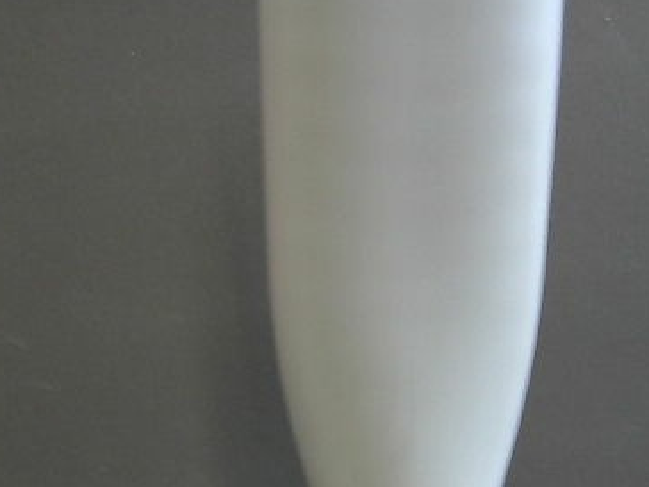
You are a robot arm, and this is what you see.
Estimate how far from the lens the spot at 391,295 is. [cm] 10.6 centimetres
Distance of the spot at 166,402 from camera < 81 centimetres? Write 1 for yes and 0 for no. 1
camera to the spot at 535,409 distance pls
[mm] 333 millimetres
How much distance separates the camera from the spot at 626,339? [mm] 329 millimetres
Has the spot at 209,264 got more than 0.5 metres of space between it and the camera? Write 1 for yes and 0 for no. 0
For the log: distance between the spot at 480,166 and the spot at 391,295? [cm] 2.0 centimetres
